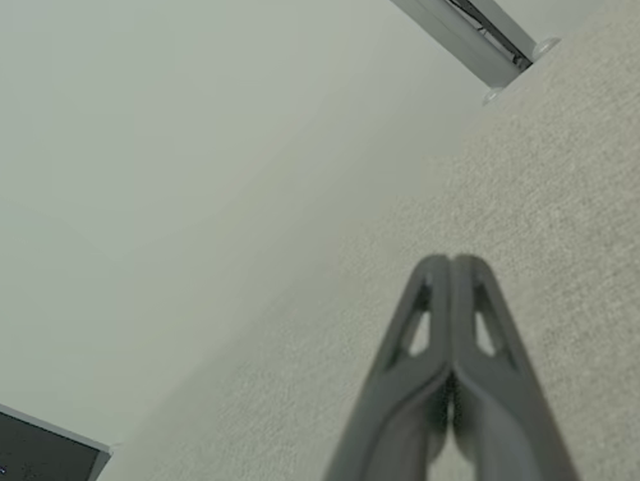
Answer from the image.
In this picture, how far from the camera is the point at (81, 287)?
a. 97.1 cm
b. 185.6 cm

a. 97.1 cm

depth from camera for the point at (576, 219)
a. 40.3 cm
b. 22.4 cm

b. 22.4 cm

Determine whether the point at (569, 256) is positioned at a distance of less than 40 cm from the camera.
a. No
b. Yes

b. Yes

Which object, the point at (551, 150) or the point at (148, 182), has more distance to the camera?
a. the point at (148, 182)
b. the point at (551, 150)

a. the point at (148, 182)

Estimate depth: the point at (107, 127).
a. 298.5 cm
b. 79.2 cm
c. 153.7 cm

b. 79.2 cm

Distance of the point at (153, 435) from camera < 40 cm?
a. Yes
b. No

b. No

